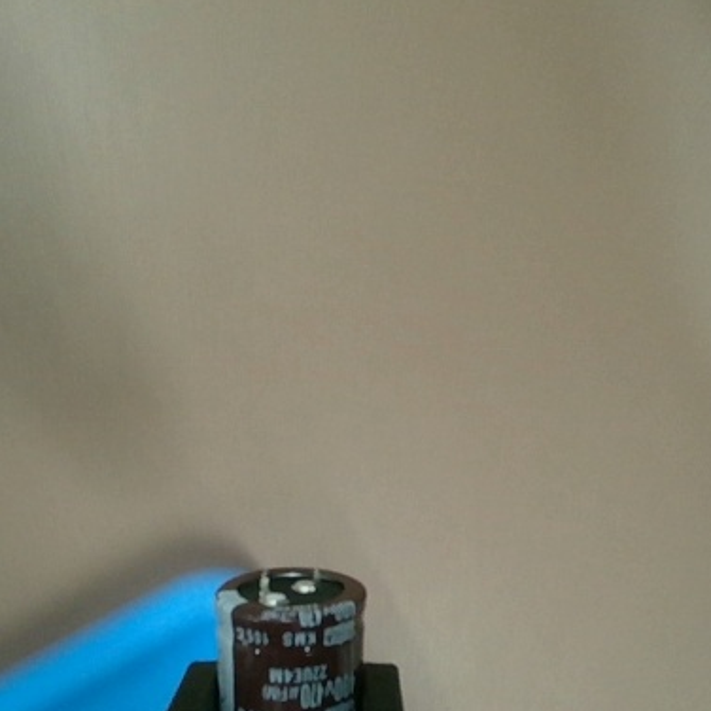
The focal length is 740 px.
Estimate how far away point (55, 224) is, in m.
0.297
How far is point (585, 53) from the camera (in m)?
0.335
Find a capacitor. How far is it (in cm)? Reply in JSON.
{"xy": [290, 624], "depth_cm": 13.5}
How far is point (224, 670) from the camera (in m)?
0.143
